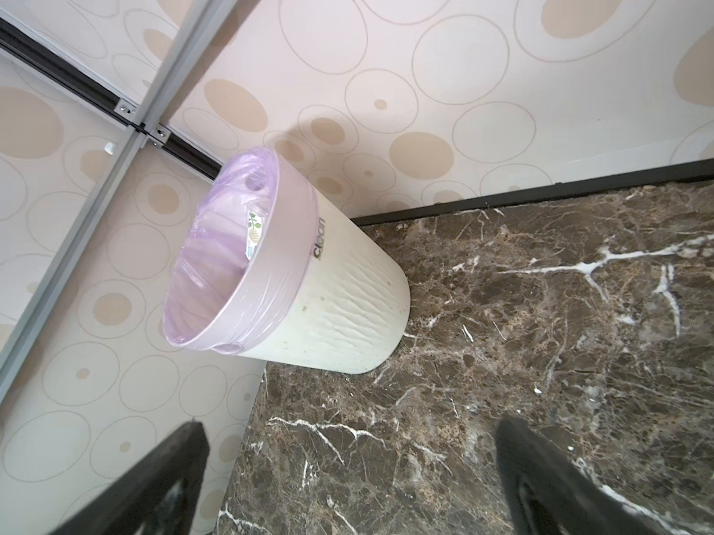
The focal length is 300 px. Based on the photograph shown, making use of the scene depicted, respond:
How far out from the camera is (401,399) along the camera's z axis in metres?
0.458

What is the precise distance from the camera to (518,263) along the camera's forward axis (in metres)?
0.420

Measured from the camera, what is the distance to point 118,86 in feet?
1.721

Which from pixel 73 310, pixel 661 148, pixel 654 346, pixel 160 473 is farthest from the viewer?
pixel 73 310

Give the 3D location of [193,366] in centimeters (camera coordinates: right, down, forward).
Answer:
(-36.6, 20.7, 66.1)

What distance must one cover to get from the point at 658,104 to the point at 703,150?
3.33 inches

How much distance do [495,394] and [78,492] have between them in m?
0.721

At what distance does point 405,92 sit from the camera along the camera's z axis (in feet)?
1.276

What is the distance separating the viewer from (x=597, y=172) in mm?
406

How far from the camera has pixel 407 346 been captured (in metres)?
0.486

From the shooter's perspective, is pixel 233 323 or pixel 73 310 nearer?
pixel 233 323

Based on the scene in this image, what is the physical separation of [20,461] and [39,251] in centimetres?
32.0

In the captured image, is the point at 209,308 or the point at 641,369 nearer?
the point at 641,369

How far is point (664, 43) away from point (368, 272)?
357 mm

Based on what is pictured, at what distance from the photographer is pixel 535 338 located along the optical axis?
374mm

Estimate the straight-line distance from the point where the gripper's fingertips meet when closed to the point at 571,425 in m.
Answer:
0.341

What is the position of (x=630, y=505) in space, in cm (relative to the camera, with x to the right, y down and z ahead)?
(24.8, 20.2, 27.7)

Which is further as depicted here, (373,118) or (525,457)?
(373,118)

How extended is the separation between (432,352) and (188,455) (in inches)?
15.95

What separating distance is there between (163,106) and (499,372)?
2.095 feet

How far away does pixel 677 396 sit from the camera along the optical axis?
0.927 feet

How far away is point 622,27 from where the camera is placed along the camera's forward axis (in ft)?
0.880

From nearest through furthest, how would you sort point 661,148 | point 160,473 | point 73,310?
point 160,473 → point 661,148 → point 73,310

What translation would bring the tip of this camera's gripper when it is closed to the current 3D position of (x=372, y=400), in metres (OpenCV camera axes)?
(0.028, 0.153, 0.396)

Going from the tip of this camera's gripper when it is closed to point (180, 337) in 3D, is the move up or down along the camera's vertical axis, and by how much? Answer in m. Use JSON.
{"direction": "down", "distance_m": 0.024}

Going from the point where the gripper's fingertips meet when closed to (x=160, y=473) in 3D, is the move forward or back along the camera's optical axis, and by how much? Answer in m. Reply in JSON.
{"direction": "back", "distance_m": 0.019}

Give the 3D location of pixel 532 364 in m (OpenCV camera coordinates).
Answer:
(0.211, 0.109, 0.366)
